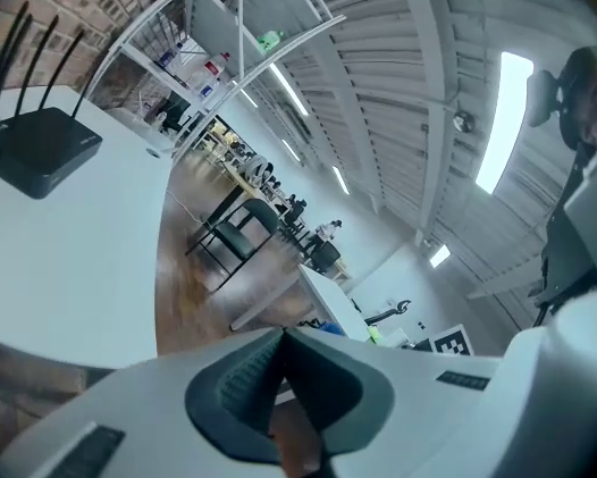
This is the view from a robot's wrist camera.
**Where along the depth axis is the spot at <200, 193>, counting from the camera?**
2573 mm

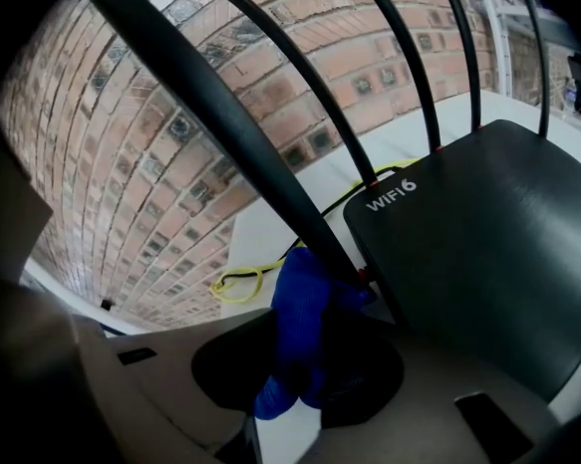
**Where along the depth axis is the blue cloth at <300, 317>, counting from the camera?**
83 mm

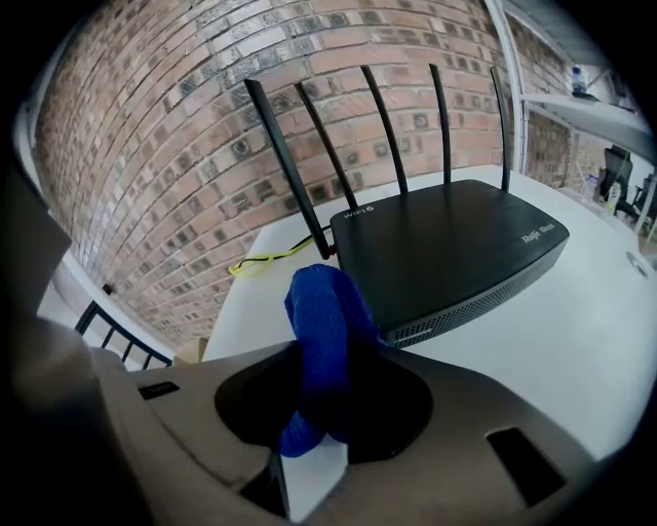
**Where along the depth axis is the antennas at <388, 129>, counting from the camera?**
163 mm

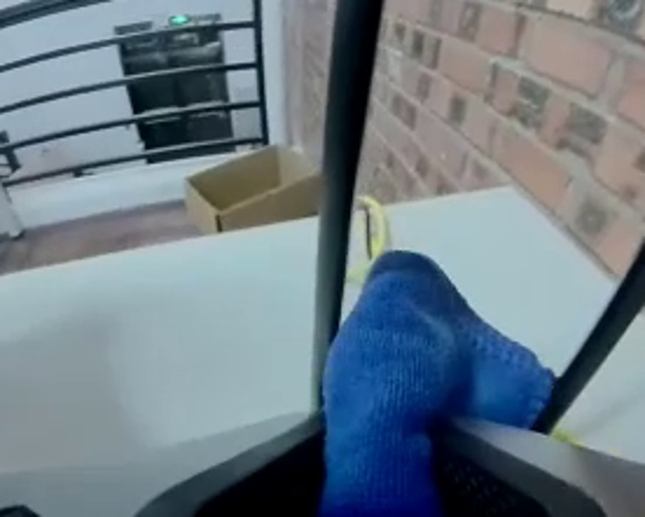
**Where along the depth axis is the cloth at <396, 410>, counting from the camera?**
88 mm

